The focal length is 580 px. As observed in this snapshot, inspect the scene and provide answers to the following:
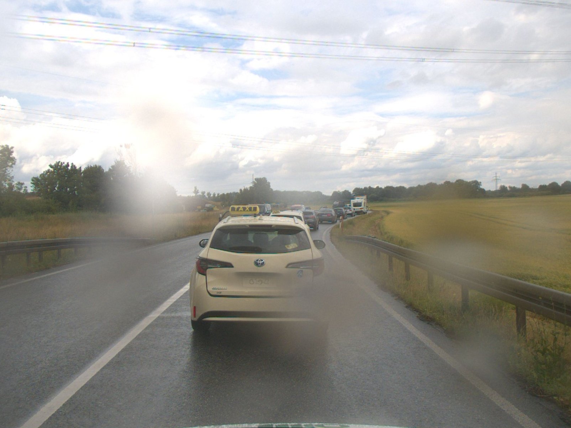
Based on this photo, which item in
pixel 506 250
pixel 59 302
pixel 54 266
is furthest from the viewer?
pixel 506 250

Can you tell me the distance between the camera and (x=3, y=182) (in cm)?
7117

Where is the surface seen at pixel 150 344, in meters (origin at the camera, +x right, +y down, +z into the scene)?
(-1.55, 1.41, 6.55)

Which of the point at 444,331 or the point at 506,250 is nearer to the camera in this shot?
the point at 444,331

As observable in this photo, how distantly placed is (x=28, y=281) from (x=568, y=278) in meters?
15.7

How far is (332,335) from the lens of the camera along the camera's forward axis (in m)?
6.53

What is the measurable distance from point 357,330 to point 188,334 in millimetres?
2267

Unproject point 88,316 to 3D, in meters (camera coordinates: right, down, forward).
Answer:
(-2.87, 1.43, 8.36)

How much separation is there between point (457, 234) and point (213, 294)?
38790 mm

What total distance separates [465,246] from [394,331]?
26.1m

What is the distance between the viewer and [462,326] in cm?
739

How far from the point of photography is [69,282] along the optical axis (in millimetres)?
12347

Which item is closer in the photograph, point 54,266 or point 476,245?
point 54,266

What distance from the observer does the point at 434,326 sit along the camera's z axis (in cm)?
819

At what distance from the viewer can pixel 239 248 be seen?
6.51 meters

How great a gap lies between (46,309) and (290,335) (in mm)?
4284

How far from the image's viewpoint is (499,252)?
28.4m

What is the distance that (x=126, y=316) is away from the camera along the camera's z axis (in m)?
8.35

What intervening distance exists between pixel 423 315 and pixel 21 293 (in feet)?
23.5

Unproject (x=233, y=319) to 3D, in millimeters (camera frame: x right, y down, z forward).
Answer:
(-600, 1146, 6593)

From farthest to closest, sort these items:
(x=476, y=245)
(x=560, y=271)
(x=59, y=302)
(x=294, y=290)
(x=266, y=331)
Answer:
1. (x=476, y=245)
2. (x=560, y=271)
3. (x=59, y=302)
4. (x=266, y=331)
5. (x=294, y=290)

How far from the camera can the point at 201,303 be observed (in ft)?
21.3

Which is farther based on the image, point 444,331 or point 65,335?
point 444,331
